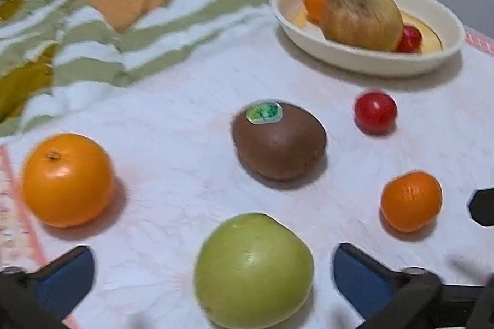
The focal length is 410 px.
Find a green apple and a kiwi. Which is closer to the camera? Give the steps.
Green apple: pixel (252, 273), depth ≈ 16.4 cm
Kiwi: pixel (280, 140), depth ≈ 23.7 cm
Comparison: 16.4 < 23.7
Answer: green apple
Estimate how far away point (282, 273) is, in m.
0.17
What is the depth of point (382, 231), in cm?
22.5
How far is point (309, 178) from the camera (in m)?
0.26
